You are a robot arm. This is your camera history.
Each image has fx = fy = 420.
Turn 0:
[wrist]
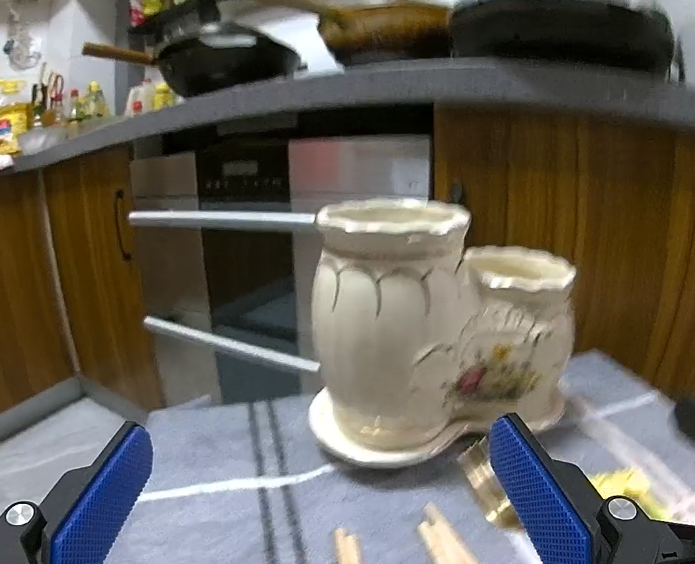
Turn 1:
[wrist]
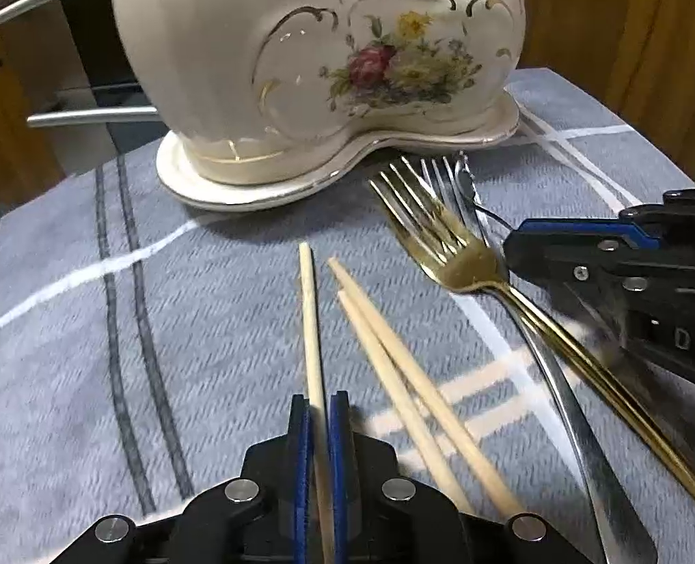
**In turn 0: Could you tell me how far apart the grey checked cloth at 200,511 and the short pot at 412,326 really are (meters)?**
0.156 m

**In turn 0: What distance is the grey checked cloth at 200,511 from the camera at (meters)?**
0.201 m

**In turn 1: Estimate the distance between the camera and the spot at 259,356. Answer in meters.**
0.140 m

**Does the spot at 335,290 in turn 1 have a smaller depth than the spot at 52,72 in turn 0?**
yes

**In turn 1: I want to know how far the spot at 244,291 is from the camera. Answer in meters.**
0.157 m

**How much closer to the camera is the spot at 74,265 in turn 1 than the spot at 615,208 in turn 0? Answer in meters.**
0.223 m

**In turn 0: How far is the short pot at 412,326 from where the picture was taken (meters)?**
0.202 m

